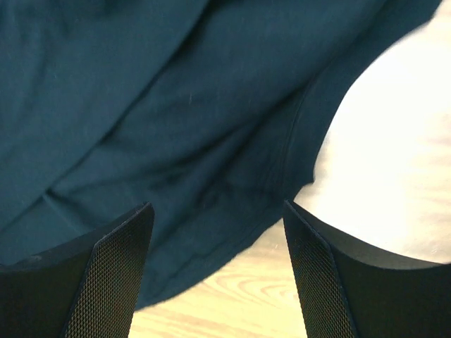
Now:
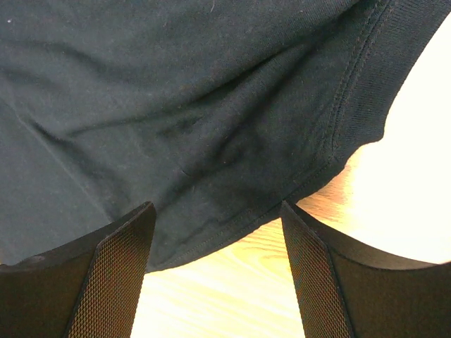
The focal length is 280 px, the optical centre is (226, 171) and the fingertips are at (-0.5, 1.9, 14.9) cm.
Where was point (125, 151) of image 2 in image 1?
[121, 203]
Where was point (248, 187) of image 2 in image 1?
[224, 224]
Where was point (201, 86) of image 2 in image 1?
[183, 152]
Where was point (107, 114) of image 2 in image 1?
[107, 173]
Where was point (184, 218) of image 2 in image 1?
[172, 256]
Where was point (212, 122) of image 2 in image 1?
[193, 176]
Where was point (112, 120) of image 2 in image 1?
[110, 178]
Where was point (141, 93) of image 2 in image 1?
[136, 157]
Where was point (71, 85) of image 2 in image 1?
[82, 156]
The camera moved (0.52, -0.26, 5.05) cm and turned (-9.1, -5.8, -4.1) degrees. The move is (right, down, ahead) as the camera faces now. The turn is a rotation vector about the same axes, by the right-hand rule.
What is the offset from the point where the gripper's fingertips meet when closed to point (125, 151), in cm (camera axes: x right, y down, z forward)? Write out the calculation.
In image 1: (121, 203)
Lens distortion: small
Without the rotation = (121, 203) rotated by (9.1, 5.8, 4.1) degrees = (152, 152)
Shift in x = 152 - 125 = 27 px
Pixels from centre = 152 - 226 = -74 px
Depth = (focal length * move right - pixels from centre * move ahead) / shift = (280 * 0.52 - (-74) * 5.05) / 27 = (145.6 - (-373.7)) / 27 = 519.3 / 27 = 19.2 cm
Right of the camera = (x - centre x) * depth / focal length = (125 - 226) * 19.2 / 280 = -6.9 cm
Down from the camera = (y - centre y) * depth / focal length = (151 - 171) * 19.2 / 280 = -1.4 cm
Offset = (right, down, depth) - fingertips = (-6.9, -1.4, 19.2) - (-0.5, 1.9, 14.9) = (-6.4, -3.3, 4.3) cm
Between the fingers? no
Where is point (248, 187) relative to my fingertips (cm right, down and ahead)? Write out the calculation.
In image 1: (224, 224)
Lens distortion: small
Without the rotation = (224, 224) rotated by (9.1, 5.8, 4.1) degrees = (250, 180)
Shift in y = 180 - 187 = -7 px, too small to triangulate
Depth ~ 17.3 cm
Right of the camera = (x - centre x) * depth / focal length = (248 - 226) * 17.3 / 280 = 1.4 cm
Down from the camera = (y - centre y) * depth / focal length = (187 - 171) * 17.3 / 280 = 1.0 cm
Offset = (right, down, depth) - fingertips = (1.4, 1.0, 17.3) - (-0.5, 1.9, 14.9) = (1.9, -0.9, 2.4) cm
Between the fingers? no
